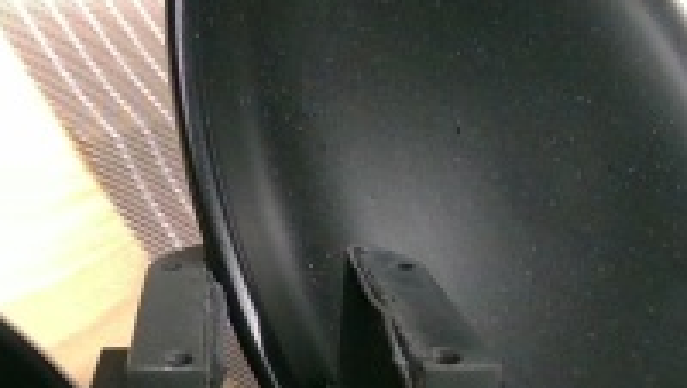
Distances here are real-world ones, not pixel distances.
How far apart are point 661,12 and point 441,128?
87 millimetres

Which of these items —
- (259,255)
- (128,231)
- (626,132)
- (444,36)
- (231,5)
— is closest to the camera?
(259,255)

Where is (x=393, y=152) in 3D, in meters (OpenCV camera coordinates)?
(0.009, -0.008, 0.158)

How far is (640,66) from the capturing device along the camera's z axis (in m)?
0.214

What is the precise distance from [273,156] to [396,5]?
0.064m

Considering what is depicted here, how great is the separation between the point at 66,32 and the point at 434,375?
0.228 m

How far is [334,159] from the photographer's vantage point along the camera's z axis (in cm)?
14.0

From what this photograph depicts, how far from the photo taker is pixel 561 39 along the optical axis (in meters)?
0.202

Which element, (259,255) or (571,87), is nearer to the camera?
(259,255)

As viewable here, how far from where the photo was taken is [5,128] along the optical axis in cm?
22.3

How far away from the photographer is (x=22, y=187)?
8.47 inches

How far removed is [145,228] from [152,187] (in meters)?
0.018

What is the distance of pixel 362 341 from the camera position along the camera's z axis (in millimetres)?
92

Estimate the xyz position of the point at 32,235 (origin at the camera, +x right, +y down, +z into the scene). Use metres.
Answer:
(-0.091, 0.012, 0.208)

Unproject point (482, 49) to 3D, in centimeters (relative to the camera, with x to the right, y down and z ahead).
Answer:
(3.1, -3.3, 18.6)

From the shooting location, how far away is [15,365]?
0.492 ft

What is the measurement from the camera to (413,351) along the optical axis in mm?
79

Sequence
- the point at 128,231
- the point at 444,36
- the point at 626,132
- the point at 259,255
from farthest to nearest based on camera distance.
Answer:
1. the point at 128,231
2. the point at 626,132
3. the point at 444,36
4. the point at 259,255

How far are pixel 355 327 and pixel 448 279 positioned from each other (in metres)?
0.065

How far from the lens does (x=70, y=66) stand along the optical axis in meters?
0.253

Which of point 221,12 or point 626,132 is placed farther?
point 626,132

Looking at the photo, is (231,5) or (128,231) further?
(128,231)
